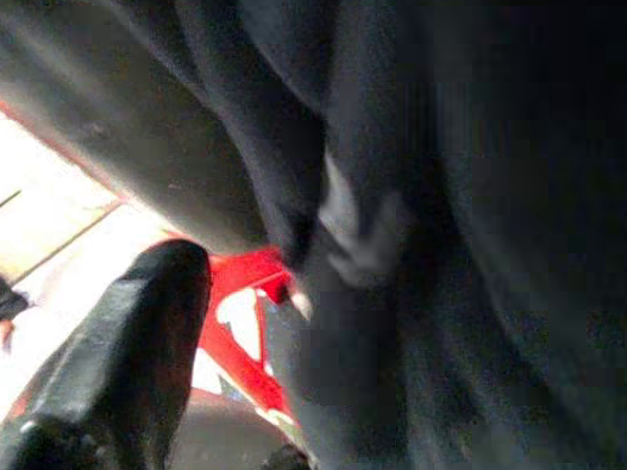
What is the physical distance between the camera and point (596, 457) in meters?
0.067

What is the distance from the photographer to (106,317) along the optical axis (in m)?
0.068

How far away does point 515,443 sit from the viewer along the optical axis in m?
0.074

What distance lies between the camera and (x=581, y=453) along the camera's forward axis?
67 mm

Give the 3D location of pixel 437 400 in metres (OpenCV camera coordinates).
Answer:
(0.022, 0.030, 0.088)

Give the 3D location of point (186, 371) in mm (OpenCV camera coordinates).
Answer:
(-22, 24, 86)

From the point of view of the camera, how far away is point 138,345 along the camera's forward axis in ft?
0.222

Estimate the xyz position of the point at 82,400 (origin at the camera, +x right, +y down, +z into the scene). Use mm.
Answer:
(-28, 20, 59)

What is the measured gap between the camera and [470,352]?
0.263 ft

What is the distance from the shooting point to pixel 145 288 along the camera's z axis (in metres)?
0.076

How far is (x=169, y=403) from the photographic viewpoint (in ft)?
0.251

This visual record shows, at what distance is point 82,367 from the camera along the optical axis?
62 mm
